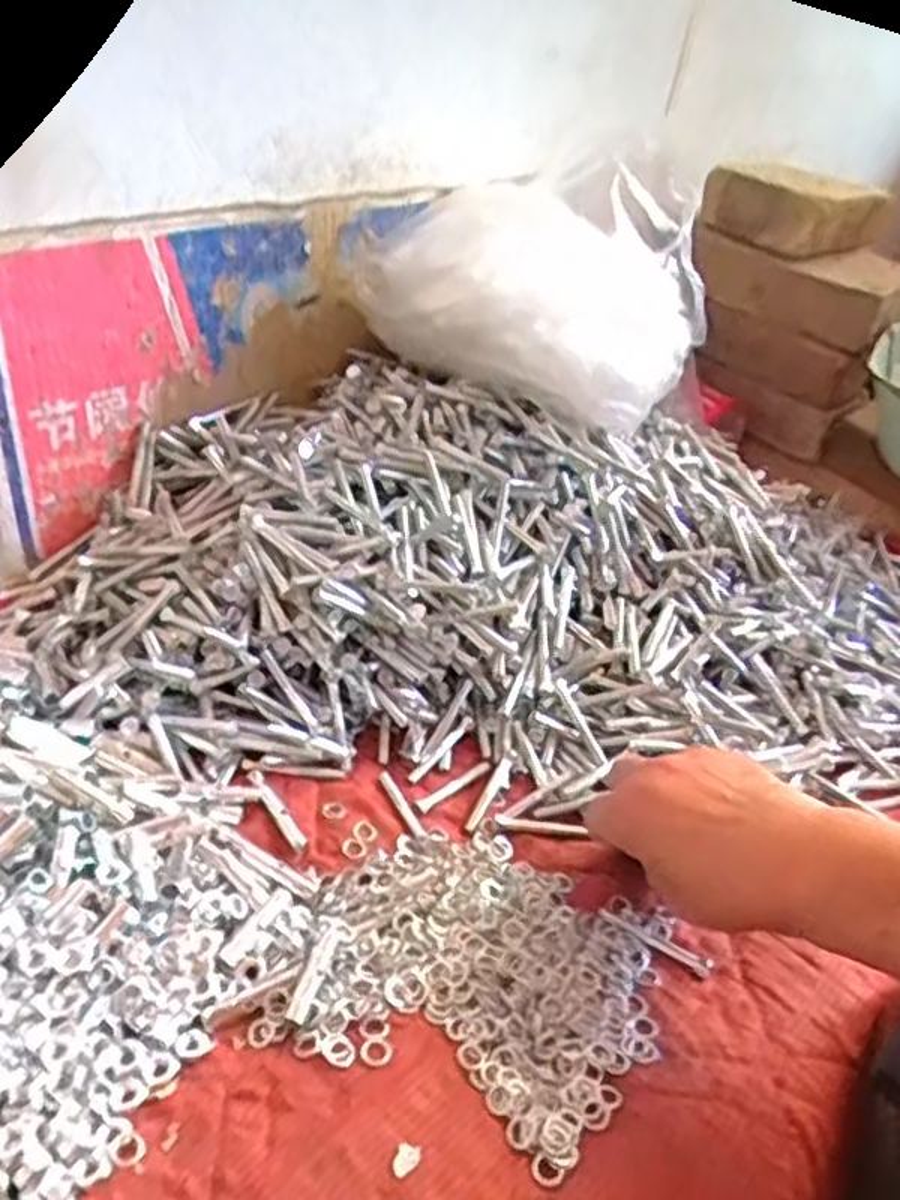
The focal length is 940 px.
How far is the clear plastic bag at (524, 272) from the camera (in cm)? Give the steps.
Edges: (352, 291), (704, 291)
Real span ≈ 24.4 cm
Span in the image = 704 − 352 = 352 px
Distance from the camera = focal length × real span / span in the image = 940 × 24.4 / 352 = 65.2 cm
